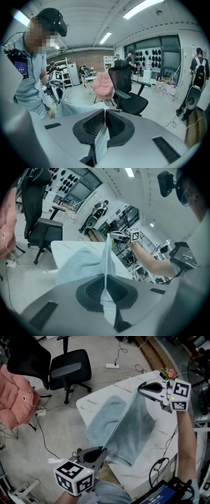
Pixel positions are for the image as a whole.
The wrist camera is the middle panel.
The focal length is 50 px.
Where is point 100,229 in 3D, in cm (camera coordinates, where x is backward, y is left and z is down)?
(-306.0, 31.9, -138.7)

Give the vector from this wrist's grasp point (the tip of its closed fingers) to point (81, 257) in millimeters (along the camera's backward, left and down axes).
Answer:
(-168, 144, -14)

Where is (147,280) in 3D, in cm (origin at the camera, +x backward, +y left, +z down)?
(-338.0, -397.5, 281.4)

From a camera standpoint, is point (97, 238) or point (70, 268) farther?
point (97, 238)

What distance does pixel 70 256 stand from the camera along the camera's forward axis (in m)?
0.23

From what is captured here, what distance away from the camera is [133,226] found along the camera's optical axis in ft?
18.39

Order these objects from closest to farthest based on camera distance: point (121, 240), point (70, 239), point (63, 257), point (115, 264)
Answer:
point (63, 257) < point (121, 240) < point (115, 264) < point (70, 239)

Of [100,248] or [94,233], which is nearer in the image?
[100,248]

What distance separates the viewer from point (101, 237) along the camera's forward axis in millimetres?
2741

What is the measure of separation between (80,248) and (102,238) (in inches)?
95.59

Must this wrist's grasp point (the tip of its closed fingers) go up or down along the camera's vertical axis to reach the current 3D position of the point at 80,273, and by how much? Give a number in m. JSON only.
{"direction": "down", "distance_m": 0.055}

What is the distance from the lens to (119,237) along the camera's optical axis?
0.28 meters

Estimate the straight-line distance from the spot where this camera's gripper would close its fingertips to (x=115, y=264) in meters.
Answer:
0.46

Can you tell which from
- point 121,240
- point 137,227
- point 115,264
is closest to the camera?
point 121,240

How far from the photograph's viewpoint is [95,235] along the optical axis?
236.3 cm

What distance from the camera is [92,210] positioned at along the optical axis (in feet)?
6.37

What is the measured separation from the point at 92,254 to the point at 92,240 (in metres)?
1.81

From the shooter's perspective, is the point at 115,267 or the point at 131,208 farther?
the point at 131,208

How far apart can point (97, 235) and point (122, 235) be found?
238.0 cm

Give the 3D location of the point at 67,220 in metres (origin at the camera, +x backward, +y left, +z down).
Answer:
(-1.693, 1.673, -1.368)

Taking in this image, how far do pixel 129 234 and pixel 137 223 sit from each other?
7.42 meters

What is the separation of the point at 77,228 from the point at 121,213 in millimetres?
3955

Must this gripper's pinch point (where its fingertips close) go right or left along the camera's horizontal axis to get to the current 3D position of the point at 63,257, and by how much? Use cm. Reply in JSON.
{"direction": "left", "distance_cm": 20.2}

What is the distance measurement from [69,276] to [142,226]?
8365 millimetres

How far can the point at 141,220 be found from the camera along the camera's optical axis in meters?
5.04

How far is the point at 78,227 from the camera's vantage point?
6.638 ft

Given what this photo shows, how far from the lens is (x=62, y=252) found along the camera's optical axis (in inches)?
7.82
